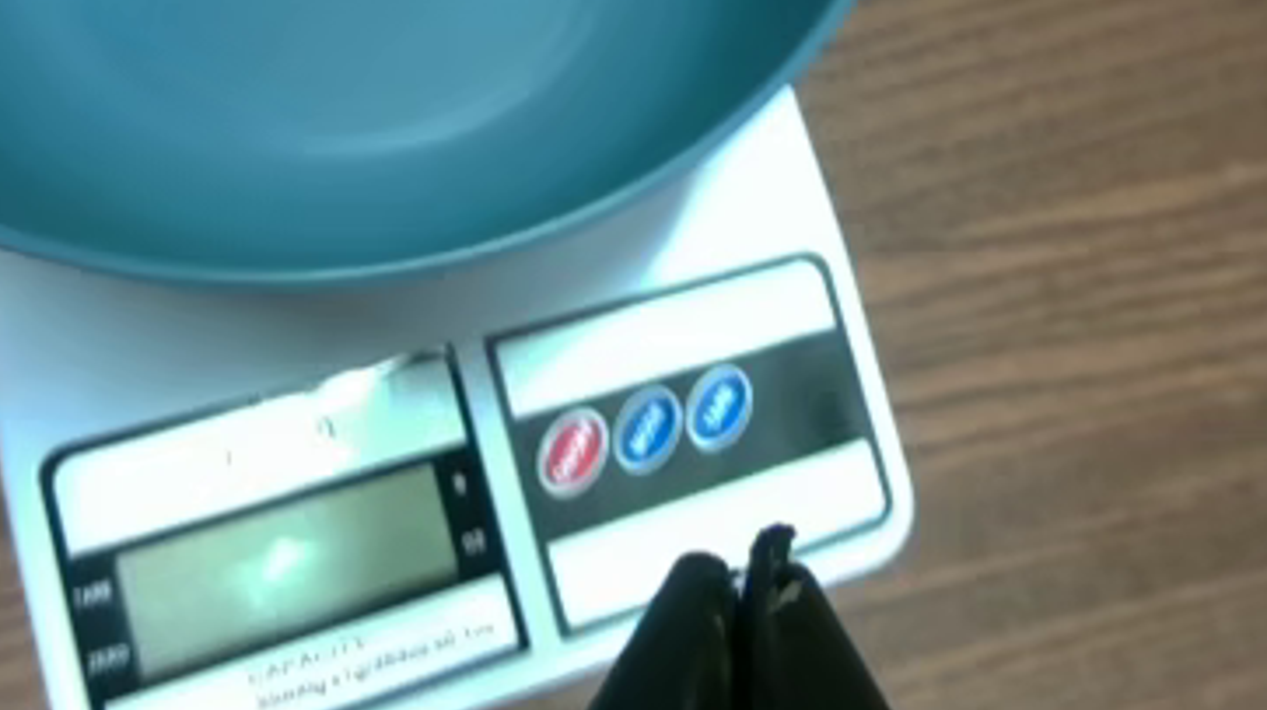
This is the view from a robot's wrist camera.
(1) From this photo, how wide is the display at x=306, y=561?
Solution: 0.8 in
